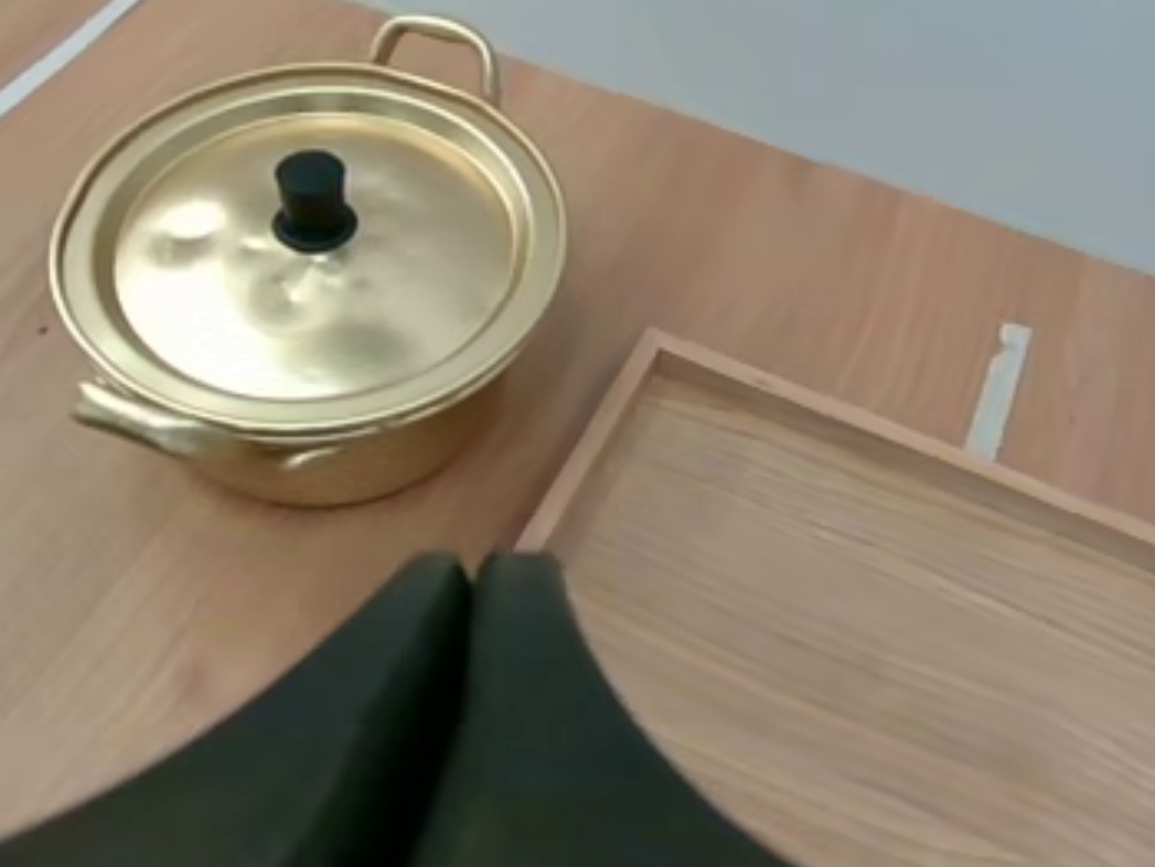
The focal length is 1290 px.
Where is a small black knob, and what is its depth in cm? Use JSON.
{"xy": [316, 200], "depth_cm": 40.7}
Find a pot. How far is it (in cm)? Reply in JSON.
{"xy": [309, 418], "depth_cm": 37.7}
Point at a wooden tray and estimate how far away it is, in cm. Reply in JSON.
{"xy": [984, 660], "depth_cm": 40.9}
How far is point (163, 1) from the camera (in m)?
0.627
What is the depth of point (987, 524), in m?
0.445
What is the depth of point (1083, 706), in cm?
40.1
